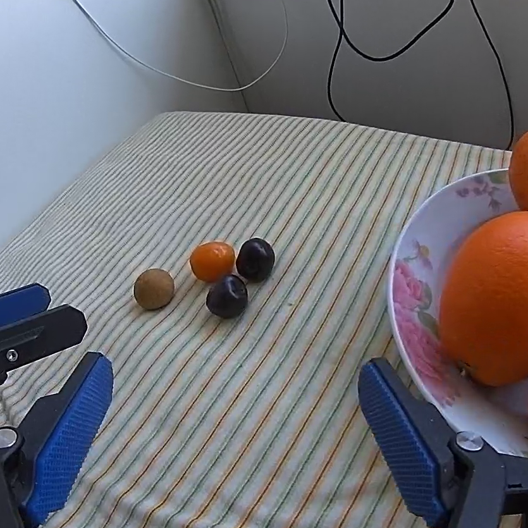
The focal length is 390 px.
the large orange at (512, 296) ↔ the flowered plate at (435, 231) distance: 8 centimeters
the small brown fruit at (153, 288) - width: 3 centimeters
depth reading for the large orange at (512, 296): 11 centimeters
